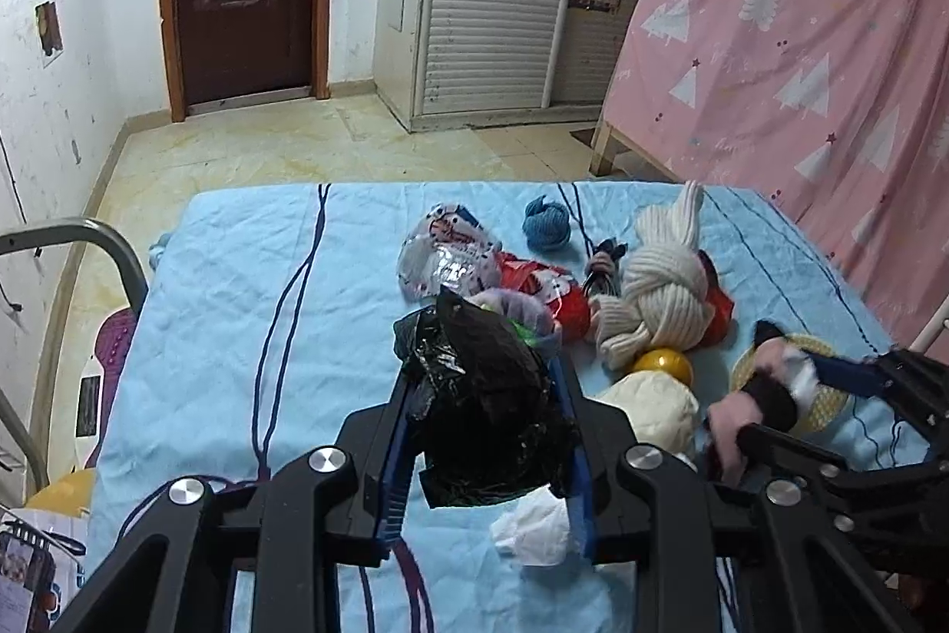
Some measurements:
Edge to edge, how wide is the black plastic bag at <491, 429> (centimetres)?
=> Roughly 3.2 cm
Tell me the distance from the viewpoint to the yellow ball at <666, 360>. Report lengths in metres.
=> Roughly 0.230 m
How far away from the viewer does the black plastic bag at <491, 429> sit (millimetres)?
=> Roughly 95 mm
